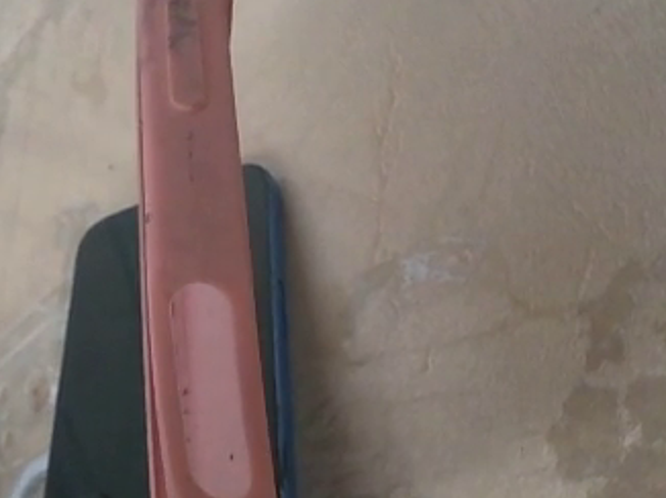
Operator: Is point [364, 474] nearer the camera than point [58, 219], or is it the reverse? Answer in a sentence.
Robot: Weighing point [364, 474] against point [58, 219] for camera distance, the nearer is point [364, 474].
Operator: Camera-to-point [605, 133] range in m? Answer in a sentence.
Robot: Point [605, 133] sits 0.185 meters from the camera.
Operator: In this picture, how far from the camera is point [515, 388] in m? Answer in a sentence.
Robot: The depth of point [515, 388] is 0.182 meters.
Operator: Say how far point [368, 135] is from point [364, 474]. Measure in m. Answer in a sentence.
Robot: The vector from point [368, 135] to point [364, 474] has a length of 0.093 meters.
Operator: Compared with point [562, 174], is point [368, 135] closer to the camera? Reply YES or NO.
Robot: NO
Operator: Find the depth of point [540, 276]. Measure in m. Answer in a sentence.
Robot: The camera depth at point [540, 276] is 0.186 meters.
